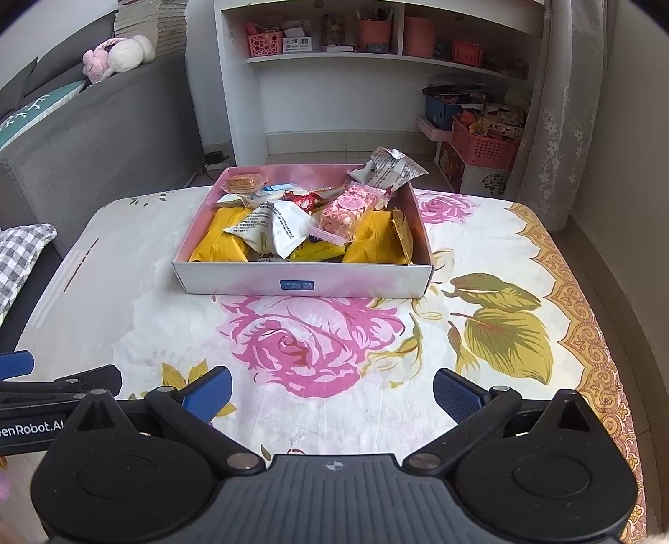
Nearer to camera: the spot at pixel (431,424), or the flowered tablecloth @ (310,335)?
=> Pretty sure it's the spot at pixel (431,424).
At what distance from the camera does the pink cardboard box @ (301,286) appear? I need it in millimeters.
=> About 294 mm from the camera.
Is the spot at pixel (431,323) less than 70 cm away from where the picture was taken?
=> Yes
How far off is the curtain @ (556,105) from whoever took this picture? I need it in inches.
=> Depth: 20.5 in.
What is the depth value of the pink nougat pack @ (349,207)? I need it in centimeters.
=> Maybe 30.4 cm.
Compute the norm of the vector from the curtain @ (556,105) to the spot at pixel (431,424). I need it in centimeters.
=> 80.8 cm
